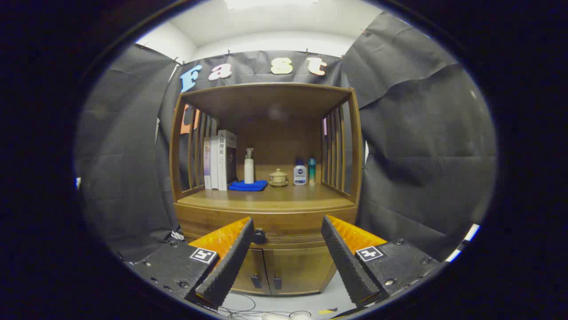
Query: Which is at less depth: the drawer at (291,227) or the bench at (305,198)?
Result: The drawer
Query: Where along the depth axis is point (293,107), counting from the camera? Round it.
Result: Roughly 55 centimetres
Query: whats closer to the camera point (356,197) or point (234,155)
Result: Point (356,197)
